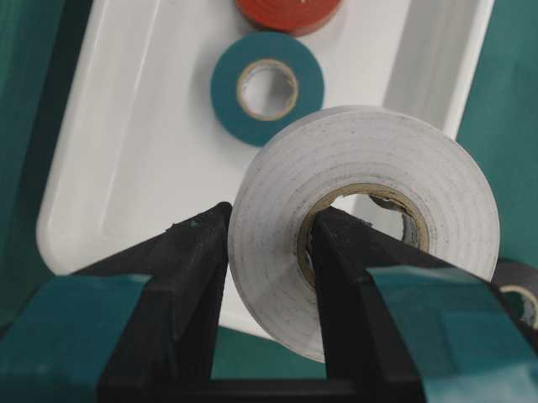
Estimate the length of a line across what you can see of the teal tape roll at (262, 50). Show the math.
Real size ≈ 7.0 cm
Opposite edges: (216, 115), (311, 54)
Apparent size = sqrt((311 - 216)^2 + (115 - 54)^2) = 113 px
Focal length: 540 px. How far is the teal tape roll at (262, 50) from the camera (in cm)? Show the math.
Distance from the camera = focal length * real size / apparent size = 540 * 7.0 / 113 = 33.5 cm
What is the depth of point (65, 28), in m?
0.36
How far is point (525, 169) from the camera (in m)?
0.35
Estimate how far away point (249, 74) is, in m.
0.34
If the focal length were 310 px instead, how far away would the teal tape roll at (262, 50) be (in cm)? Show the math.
Distance from the camera = focal length * real size / apparent size = 310 * 7.0 / 113 = 19.2 cm
